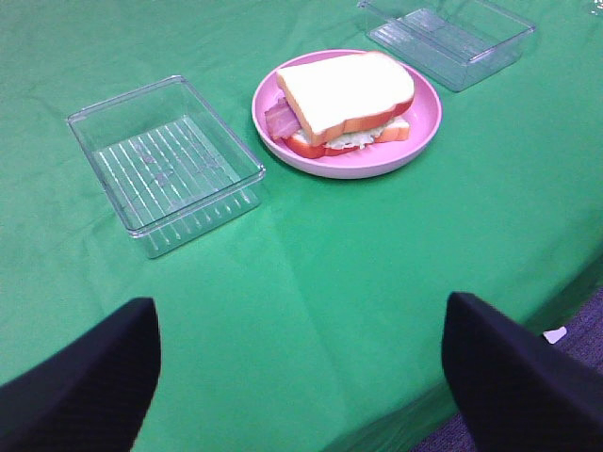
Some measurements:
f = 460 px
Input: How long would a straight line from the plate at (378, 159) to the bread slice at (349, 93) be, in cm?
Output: 7.8 centimeters
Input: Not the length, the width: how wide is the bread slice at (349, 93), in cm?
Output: 13.8 centimeters
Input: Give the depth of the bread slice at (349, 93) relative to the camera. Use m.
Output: 0.500 meters
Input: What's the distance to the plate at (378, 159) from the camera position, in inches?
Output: 19.6 inches
